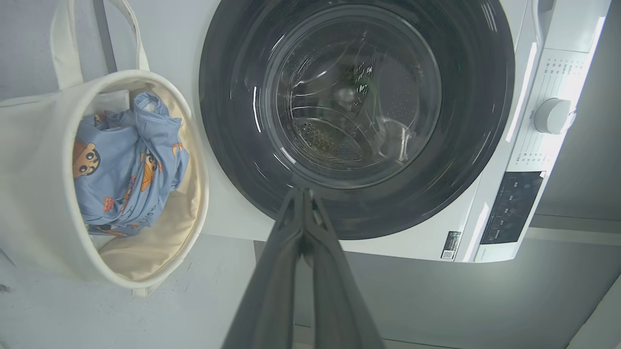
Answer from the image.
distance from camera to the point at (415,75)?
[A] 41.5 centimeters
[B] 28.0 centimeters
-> A
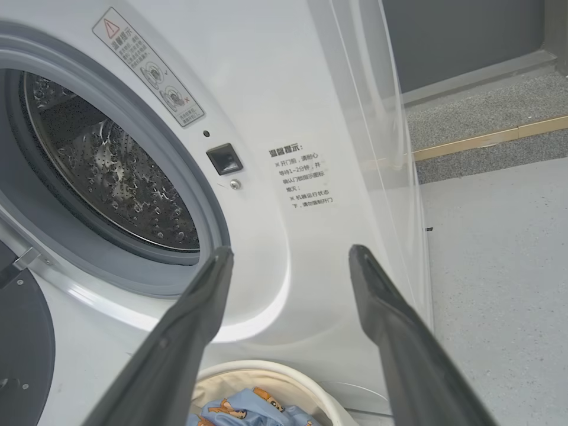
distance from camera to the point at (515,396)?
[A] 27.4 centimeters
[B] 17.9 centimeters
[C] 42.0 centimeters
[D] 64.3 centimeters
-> C
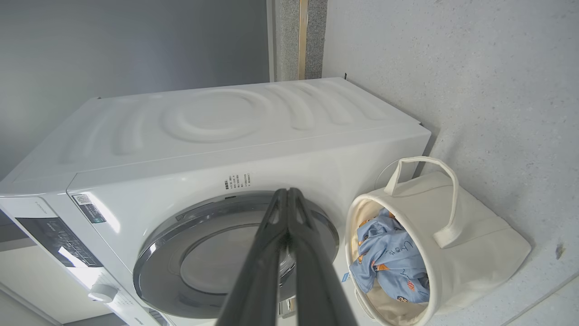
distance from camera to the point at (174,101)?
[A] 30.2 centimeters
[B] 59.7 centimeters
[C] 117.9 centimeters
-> B
